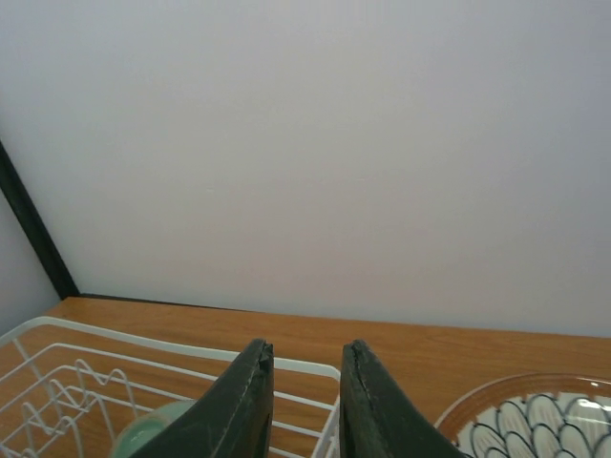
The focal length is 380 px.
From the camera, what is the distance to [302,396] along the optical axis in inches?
15.62

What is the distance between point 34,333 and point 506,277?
0.738 metres

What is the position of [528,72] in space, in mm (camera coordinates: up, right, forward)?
(133, 191, 315)

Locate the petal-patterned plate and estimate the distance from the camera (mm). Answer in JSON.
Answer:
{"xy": [545, 420], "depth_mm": 263}

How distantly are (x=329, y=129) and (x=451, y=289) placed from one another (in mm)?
231

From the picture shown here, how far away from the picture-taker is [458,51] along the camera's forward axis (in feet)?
1.079

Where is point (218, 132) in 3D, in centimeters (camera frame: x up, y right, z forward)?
(11.9, -10.9, 46.8)

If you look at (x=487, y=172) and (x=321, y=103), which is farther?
(x=321, y=103)

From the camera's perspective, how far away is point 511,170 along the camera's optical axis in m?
0.354

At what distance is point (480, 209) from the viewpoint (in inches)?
14.99

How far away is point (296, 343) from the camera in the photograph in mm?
479

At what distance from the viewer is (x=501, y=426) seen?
0.870 feet

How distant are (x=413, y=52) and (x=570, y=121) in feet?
0.487

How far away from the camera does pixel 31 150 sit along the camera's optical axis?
2.128 ft

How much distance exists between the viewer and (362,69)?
1.208 ft

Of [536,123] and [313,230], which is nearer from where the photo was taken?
[536,123]

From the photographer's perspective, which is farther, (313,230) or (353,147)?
(313,230)

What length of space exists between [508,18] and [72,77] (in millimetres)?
554
